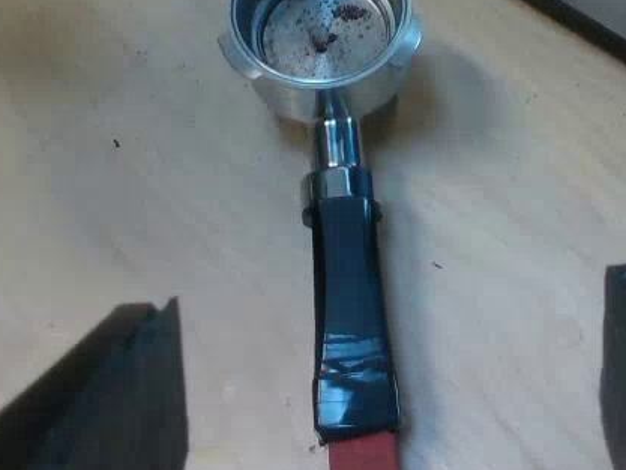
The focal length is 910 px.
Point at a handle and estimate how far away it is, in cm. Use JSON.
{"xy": [355, 382], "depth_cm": 26.9}
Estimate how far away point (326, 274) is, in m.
0.283
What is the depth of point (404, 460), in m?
0.283
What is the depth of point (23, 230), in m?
0.330
